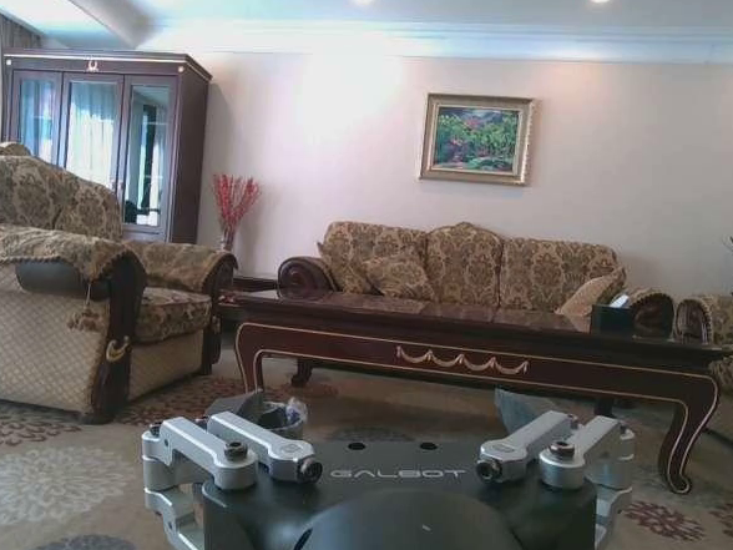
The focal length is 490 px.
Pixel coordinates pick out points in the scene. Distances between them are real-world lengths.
Prompt: Based on this photo, what's the distance between the spot at pixel <552, 200> and the spot at pixel <229, 213>? Tell me briefly.
Response: Somewhere around 247 centimeters.

Prompt: Based on this photo, what's the distance between the spot at pixel <147, 321> and the spot at pixel <64, 102>? Tell me briefly.
Response: Somewhere around 281 centimeters.

Prompt: Based on this photo, what's the distance between the spot at pixel <480, 8> and the spot at pixel <367, 84>? Tell me briefly.
Response: Somewhere around 96 centimeters.

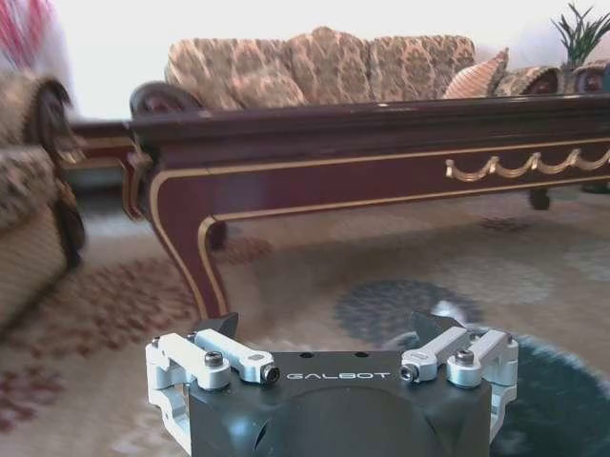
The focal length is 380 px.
Prompt: Based on this photo, what's the distance between the spot at pixel <166, 70> and the spot at pixel <261, 284>? Tell me briefly.
Response: Somewhere around 167 centimeters.

Prompt: Based on this photo, what's the distance between the spot at pixel <103, 266> and the spot at pixel <91, 70>? Tell me briefly.
Response: Somewhere around 167 centimeters.

Prompt: Based on this photo, what's the distance between the spot at pixel <137, 106> and the spot at pixel <473, 239>? Tell me briefly.
Response: Somewhere around 154 centimeters.

